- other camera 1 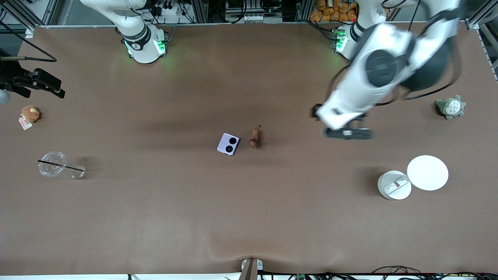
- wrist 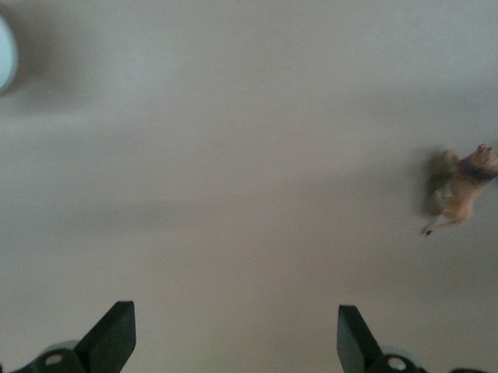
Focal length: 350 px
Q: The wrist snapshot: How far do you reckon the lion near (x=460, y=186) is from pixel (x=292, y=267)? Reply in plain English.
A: About 23.2 centimetres, straight-line.
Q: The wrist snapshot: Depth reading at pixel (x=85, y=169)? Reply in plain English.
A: Somewhere near 45.1 centimetres.
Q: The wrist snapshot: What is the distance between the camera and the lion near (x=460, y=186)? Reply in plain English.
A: The lion near (x=460, y=186) sits about 39.5 centimetres away.
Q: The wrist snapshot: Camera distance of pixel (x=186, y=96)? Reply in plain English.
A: Looks like 41.4 centimetres.
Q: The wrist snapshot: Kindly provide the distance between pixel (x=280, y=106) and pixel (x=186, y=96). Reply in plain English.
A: I get 11.3 centimetres.
